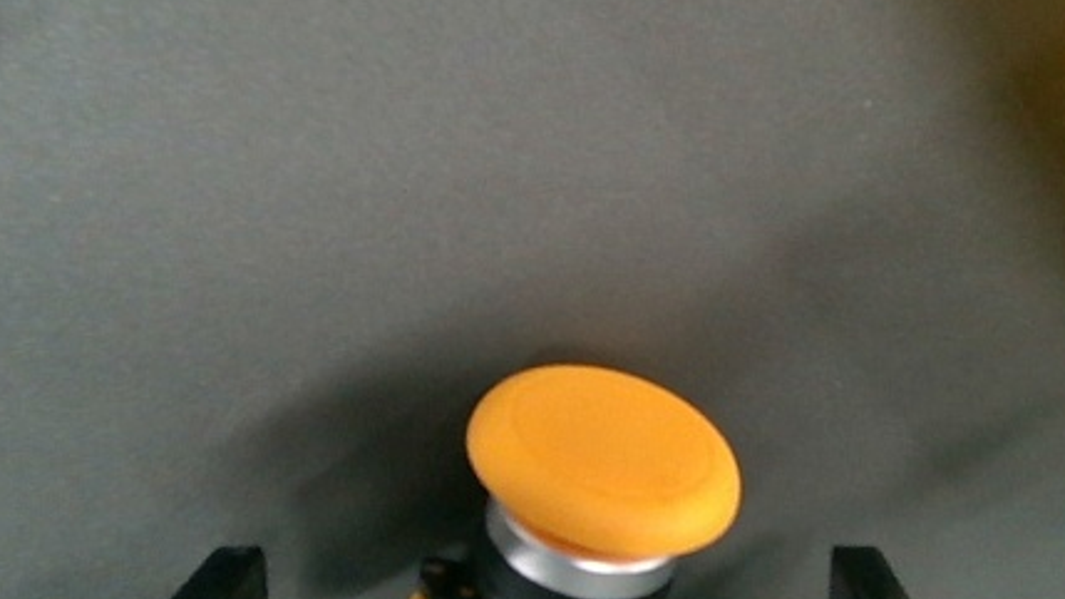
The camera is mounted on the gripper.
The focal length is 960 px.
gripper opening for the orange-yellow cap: 1.4 inches.
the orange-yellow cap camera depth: 5.1 inches.
